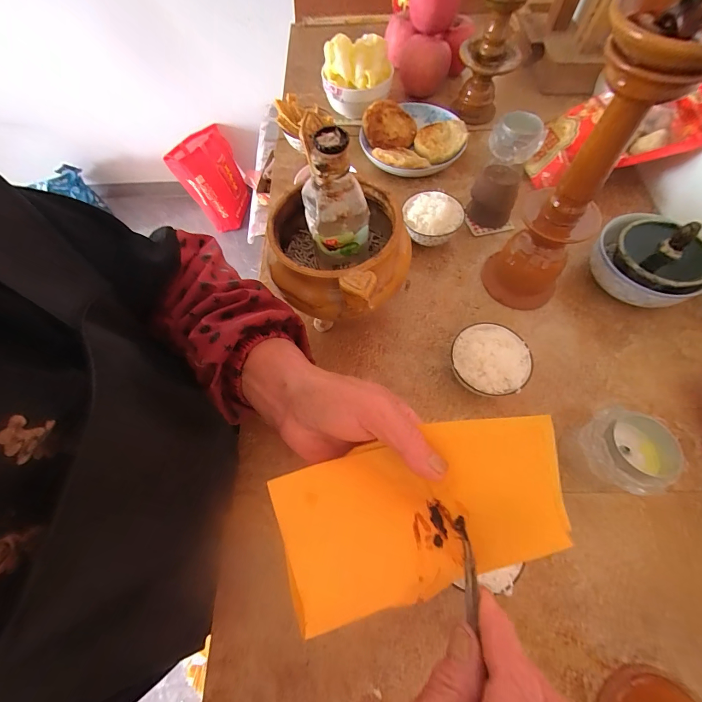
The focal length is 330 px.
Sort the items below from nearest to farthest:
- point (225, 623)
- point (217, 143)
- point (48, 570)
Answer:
1. point (48, 570)
2. point (225, 623)
3. point (217, 143)

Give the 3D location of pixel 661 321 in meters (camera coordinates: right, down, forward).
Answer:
(0.391, -0.037, 0.412)

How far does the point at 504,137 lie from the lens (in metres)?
0.47

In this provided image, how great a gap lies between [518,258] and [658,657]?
0.40 metres

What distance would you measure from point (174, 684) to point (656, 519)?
4.171ft

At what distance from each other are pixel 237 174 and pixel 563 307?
1494 mm

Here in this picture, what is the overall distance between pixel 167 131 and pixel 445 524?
5.955 ft

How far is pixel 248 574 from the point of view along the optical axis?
0.32 meters

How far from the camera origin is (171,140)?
4.742ft

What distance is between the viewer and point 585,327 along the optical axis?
1.363ft

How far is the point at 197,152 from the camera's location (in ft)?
4.26

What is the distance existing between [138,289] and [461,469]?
0.879 feet

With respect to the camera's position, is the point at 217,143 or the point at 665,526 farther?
the point at 217,143

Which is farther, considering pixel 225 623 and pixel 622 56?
pixel 225 623

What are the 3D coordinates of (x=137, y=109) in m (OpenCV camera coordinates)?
(-0.849, -0.963, 1.303)

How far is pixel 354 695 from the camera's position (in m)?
0.28

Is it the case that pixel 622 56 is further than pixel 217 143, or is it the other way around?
pixel 217 143

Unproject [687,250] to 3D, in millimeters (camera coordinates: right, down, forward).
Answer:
(394, -118, 383)

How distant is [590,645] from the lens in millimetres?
287

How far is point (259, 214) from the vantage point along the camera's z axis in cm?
111.9

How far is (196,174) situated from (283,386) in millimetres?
1441

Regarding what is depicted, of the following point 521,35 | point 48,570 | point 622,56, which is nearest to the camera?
point 48,570

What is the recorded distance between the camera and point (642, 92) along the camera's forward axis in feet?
0.75
